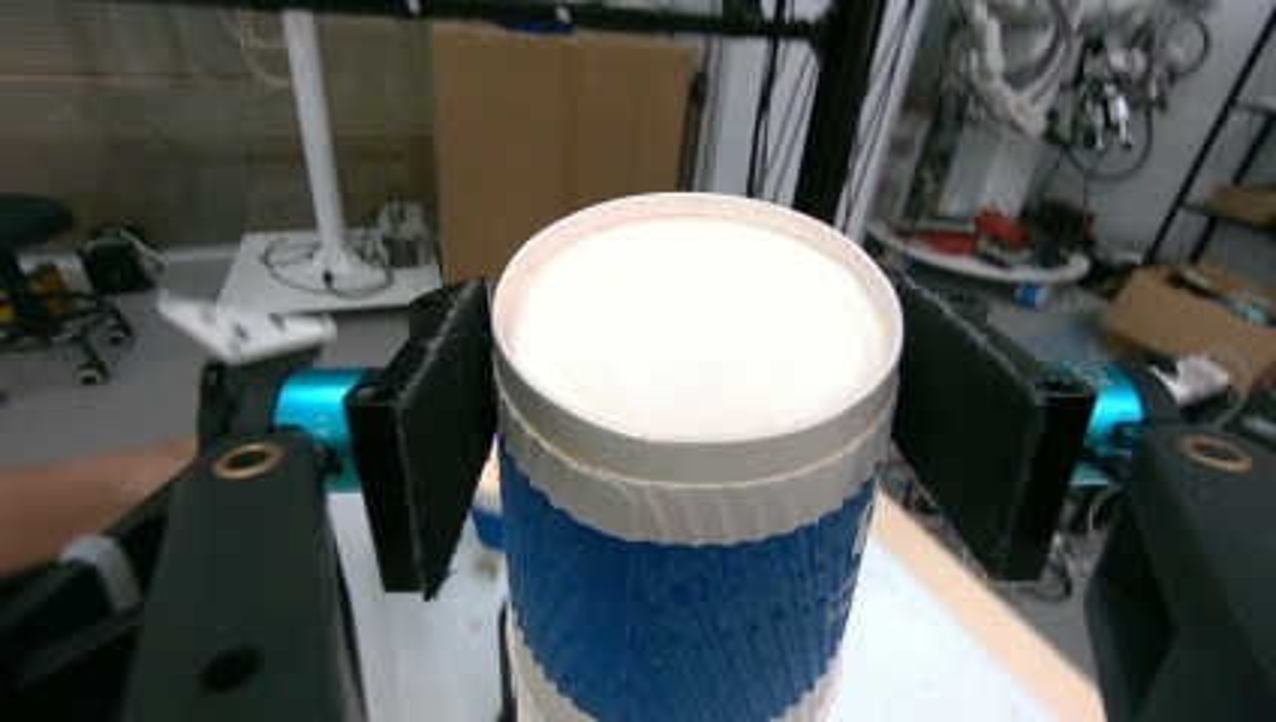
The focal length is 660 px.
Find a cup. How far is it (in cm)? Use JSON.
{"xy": [693, 497], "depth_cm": 7.9}
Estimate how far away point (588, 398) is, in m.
0.082
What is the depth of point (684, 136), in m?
2.129
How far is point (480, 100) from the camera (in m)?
1.793
